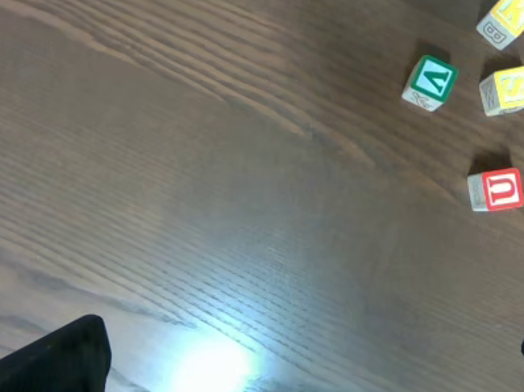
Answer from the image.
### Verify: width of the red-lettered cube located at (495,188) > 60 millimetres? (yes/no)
no

